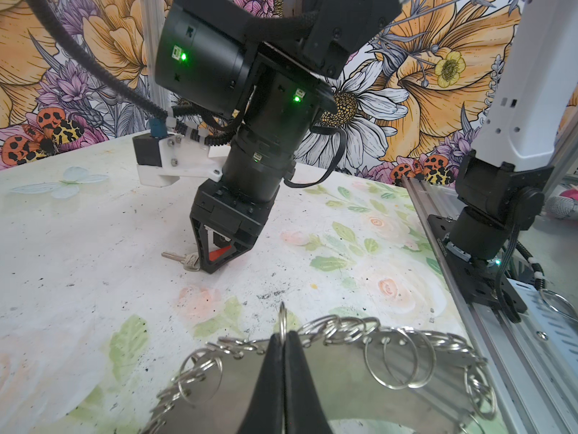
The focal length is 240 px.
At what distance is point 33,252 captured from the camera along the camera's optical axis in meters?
0.266

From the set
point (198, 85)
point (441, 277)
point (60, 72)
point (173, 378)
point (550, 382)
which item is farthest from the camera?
point (60, 72)

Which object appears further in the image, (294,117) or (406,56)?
(406,56)

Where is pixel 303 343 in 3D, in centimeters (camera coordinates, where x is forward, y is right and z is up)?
(22.6, 1.2, -10.7)

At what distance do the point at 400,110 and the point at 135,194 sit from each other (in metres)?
0.598

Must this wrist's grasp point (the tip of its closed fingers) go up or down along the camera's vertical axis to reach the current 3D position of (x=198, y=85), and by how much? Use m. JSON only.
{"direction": "up", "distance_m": 0.135}

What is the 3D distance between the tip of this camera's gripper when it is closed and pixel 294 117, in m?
0.158

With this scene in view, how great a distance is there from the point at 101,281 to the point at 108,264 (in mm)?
25

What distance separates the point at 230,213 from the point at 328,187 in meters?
0.352

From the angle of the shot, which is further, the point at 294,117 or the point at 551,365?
the point at 551,365

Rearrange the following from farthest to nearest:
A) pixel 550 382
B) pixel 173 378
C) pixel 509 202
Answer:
1. pixel 509 202
2. pixel 550 382
3. pixel 173 378

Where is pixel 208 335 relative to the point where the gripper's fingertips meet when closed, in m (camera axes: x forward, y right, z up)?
(0.126, -0.071, -0.052)

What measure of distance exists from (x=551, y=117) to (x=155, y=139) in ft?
1.351

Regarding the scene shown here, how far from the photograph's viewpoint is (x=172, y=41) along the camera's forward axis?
15.2 centimetres

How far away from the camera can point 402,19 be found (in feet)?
1.699

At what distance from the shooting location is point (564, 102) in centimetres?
25.9

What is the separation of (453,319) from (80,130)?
76.1cm

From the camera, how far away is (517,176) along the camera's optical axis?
28.3 cm

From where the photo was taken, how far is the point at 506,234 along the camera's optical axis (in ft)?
1.089

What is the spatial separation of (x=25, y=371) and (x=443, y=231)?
52.2 cm

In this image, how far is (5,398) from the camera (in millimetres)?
165

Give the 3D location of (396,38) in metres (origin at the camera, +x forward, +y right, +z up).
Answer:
(0.534, 0.240, 0.371)

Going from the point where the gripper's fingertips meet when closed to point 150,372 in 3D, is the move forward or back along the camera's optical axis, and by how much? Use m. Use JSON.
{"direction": "forward", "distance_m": 0.096}

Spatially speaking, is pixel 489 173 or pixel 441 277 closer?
pixel 489 173

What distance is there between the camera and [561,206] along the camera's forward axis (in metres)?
0.550

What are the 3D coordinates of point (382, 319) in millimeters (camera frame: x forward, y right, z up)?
(267, 99, -102)

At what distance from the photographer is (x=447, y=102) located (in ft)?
1.847
